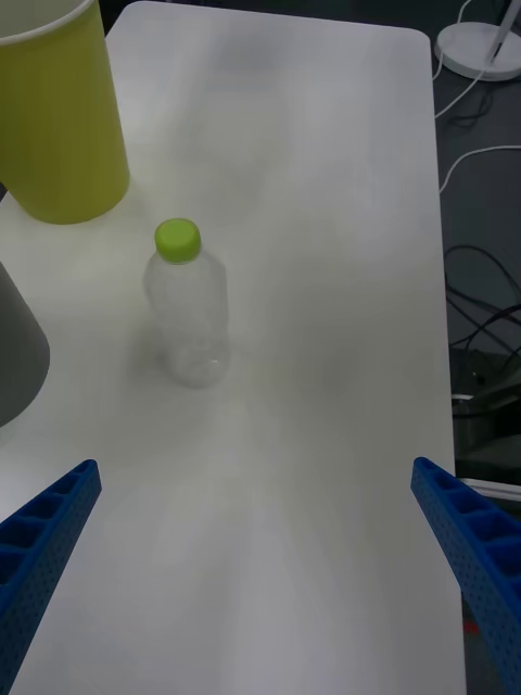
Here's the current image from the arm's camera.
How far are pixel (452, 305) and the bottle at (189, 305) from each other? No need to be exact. ~1.31 m.
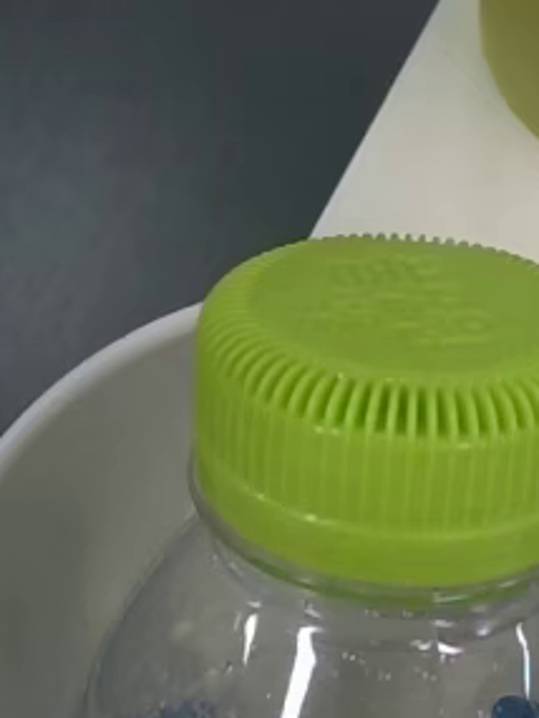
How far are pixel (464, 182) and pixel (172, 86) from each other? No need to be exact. ~0.70 m.
